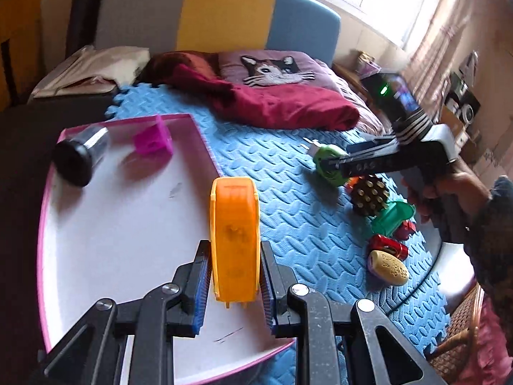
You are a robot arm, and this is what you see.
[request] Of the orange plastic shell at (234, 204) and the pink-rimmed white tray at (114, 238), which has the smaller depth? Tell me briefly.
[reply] The orange plastic shell, it seems.
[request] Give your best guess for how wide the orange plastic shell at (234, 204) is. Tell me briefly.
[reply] Close to 2.3cm.
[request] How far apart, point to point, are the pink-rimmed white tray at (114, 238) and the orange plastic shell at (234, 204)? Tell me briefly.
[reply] My estimate is 14.2cm.
